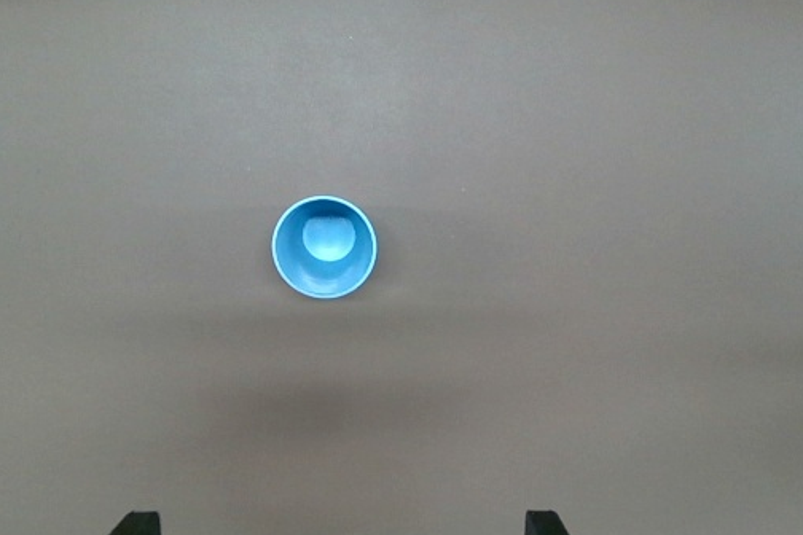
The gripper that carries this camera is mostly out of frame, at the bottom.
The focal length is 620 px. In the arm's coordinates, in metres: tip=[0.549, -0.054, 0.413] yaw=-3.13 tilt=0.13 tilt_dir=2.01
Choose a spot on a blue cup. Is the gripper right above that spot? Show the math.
Blue cup: pixel (324, 238)
Where the gripper would land: (347, 280)
Error right in the image ≈ -0.020 m
Error up in the image ≈ 0.028 m
Image right, in the arm's axes = (cos(yaw), sin(yaw)) = (cos(-3.13), sin(-3.13)) = (-1.000, -0.012)
Image up, in the arm's axes = (-sin(yaw), cos(yaw)) = (0.012, -1.000)
Move = error right × image right + error up × image up = -0.020 × (-1.000, -0.012) + 0.028 × (0.012, -1.000) = (0.020, -0.028) m
Target = tip + move = (0.549, -0.054) + (0.020, -0.028) = (0.569, -0.082) m
Length of the move = √(0.020² + (-0.028)²) = 0.034 m
Lined up (within 0.02 m)? 0.034 ≥ 0.02, so no
